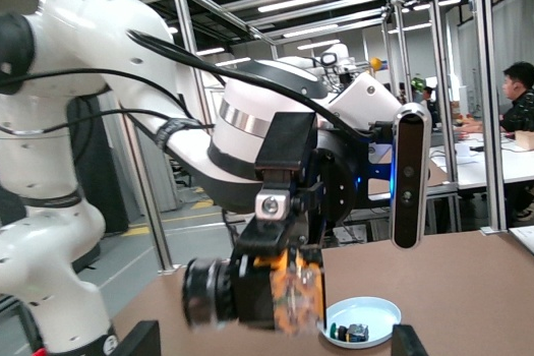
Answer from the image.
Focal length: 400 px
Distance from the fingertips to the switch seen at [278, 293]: 99 mm.
